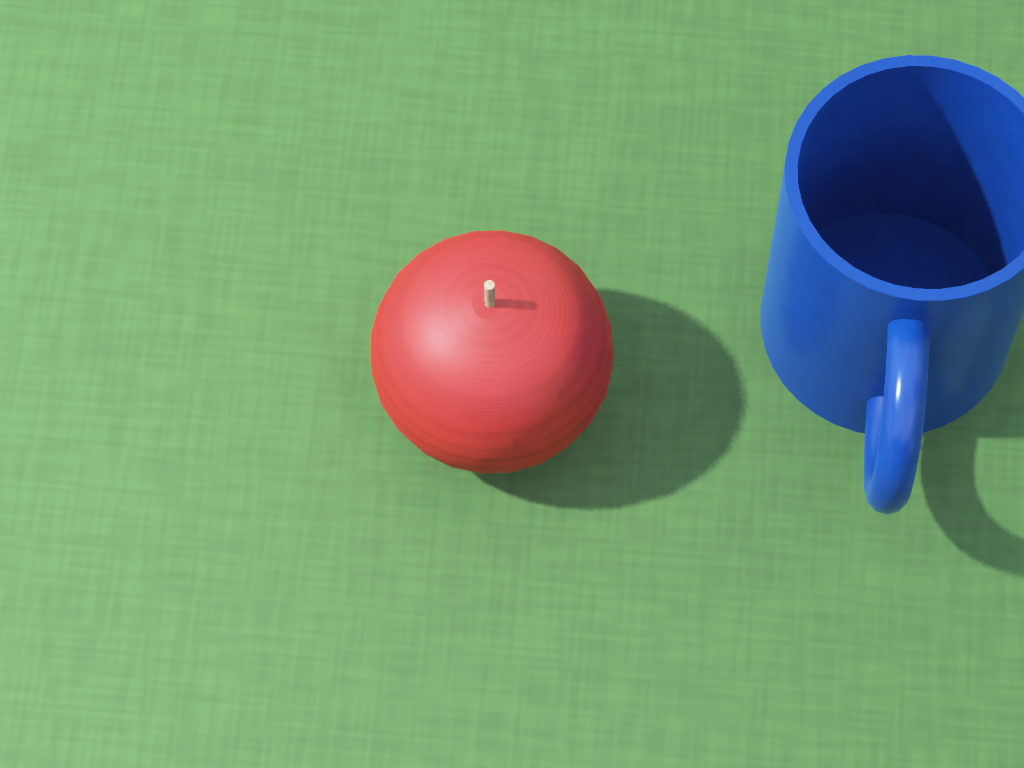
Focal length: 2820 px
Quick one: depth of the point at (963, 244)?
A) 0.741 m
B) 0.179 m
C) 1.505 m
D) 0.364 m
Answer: A)
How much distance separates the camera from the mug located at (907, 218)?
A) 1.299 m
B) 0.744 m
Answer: B)
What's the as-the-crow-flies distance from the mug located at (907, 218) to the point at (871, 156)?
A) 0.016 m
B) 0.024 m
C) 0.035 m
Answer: C)
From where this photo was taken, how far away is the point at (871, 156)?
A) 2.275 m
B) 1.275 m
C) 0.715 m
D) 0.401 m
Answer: C)
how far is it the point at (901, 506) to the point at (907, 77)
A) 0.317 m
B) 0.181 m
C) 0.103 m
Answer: C)
